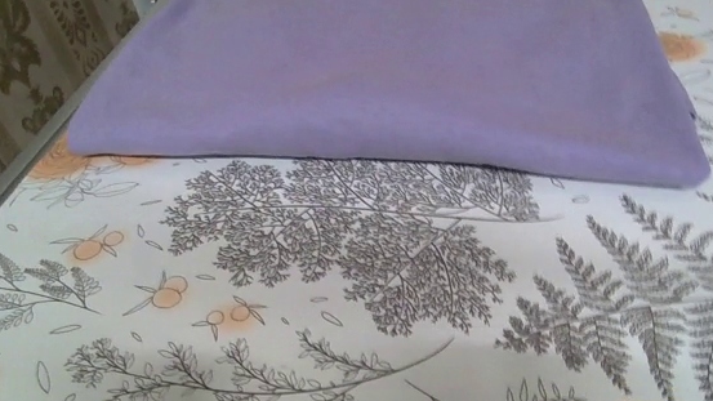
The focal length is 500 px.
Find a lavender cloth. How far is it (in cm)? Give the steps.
Location: (511, 54)
Edges: (139, 33), (665, 62)
Apparent size = √((665 - 139)² + (62 - 33)²) = 527 px
Real size ≈ 27.4 cm
Distance from the camera = focal length · real size / apparent size = 500 · 27.4 / 527 = 26.0 cm
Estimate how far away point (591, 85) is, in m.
0.232
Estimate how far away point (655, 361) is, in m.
0.155
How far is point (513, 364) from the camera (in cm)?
15.9
